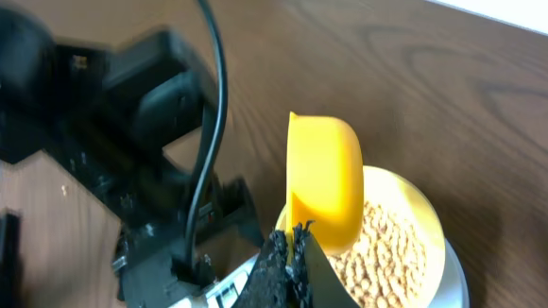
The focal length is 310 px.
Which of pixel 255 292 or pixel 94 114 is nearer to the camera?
pixel 255 292

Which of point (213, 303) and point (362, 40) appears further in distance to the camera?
point (362, 40)

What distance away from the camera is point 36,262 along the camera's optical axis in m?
0.451

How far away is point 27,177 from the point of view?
591 mm

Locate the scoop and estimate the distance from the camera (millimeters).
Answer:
[326, 185], 106 millimeters

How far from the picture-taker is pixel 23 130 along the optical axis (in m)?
0.170

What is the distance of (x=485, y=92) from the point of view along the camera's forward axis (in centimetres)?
33.1

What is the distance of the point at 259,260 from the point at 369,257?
0.183 metres

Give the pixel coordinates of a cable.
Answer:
[221, 92]

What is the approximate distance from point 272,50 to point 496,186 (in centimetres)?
38.4

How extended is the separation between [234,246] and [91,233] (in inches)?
9.39

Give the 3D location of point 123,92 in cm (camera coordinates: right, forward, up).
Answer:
(-9.2, 18.9, 3.8)

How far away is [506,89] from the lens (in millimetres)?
323

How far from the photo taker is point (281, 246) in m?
0.086

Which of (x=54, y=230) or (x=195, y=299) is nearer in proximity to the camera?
(x=195, y=299)

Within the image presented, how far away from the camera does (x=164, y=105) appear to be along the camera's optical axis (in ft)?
0.652

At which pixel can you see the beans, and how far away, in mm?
[387,255], 232 mm

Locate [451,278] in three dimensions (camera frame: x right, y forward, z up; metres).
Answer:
(0.129, 0.219, -0.090)

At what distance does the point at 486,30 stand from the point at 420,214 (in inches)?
12.15

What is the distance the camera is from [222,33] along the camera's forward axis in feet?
2.026
